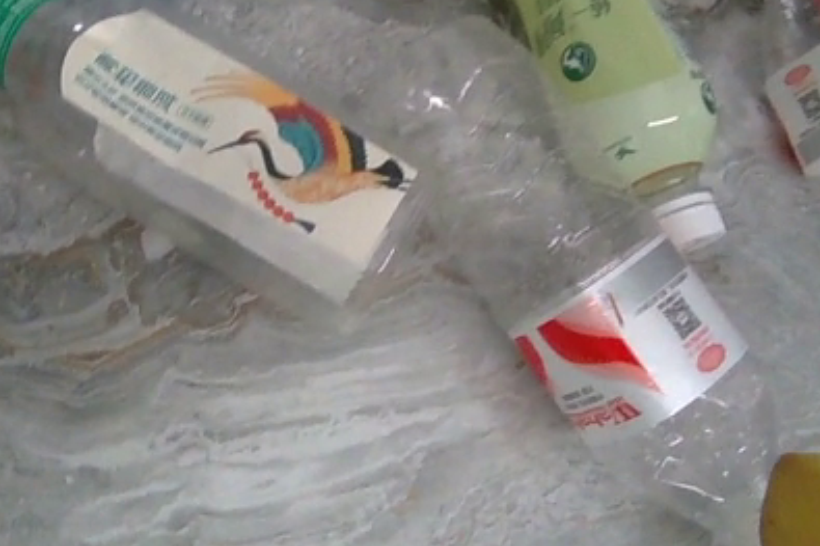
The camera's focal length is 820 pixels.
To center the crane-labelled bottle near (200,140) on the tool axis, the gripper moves 4.8cm left and 2.2cm down.
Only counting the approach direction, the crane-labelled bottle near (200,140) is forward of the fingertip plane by 17.0cm.
